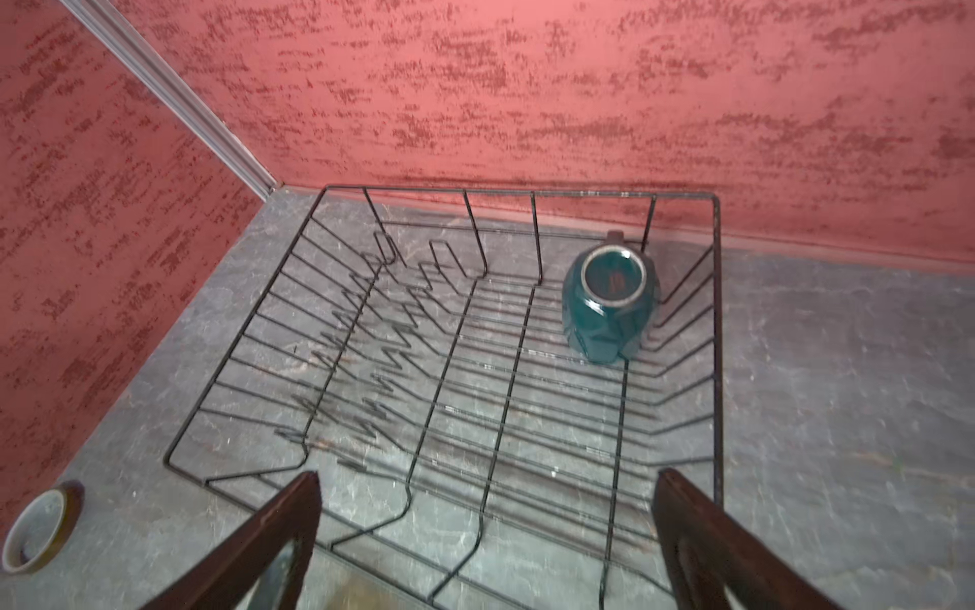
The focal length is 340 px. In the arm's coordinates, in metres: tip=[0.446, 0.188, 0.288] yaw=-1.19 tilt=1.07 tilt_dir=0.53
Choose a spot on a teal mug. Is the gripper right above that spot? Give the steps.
Teal mug: pixel (610, 304)
Spot straight below the gripper: (557, 522)
Gap right in the picture ≈ 0.065 m
Gap up in the picture ≈ 0.126 m
Picture right, in the arm's axes = (cos(yaw), sin(yaw)) = (cos(-1.19), sin(-1.19)) = (0.372, -0.928)
Picture up, in the arm's axes = (-sin(yaw), cos(yaw)) = (0.928, 0.372)
Move = gap right × picture right + gap up × picture up = 0.065 × (0.372, -0.928) + 0.126 × (0.928, 0.372) = (0.141, -0.013) m
Goal = tip + move = (0.446, 0.188) + (0.141, -0.013) = (0.587, 0.175) m
Distance to move = √(0.141² + (-0.013)²) = 0.142 m
Lined up (within 0.02 m)? 0.142 ≥ 0.02, so no
